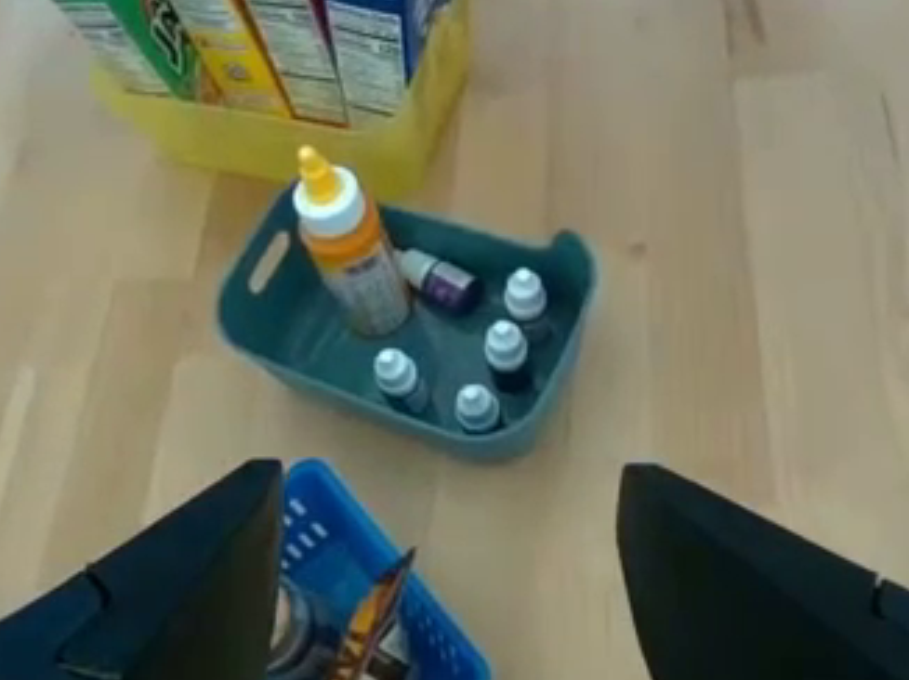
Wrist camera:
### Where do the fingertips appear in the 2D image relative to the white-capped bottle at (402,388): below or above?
The fingertips appear below the white-capped bottle at (402,388) in the 2D image.

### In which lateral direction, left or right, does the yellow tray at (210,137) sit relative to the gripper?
Should be left.

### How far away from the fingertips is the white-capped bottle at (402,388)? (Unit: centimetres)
28.8 centimetres in a straight line.

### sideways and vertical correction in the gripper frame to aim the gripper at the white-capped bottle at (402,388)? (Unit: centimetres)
The gripper should go 0.5 centimetres right and 9.9 centimetres down.

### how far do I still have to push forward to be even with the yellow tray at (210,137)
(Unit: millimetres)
404 millimetres forward.

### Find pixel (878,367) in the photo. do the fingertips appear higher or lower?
In the photo, the fingertips appear lower than pixel (878,367).

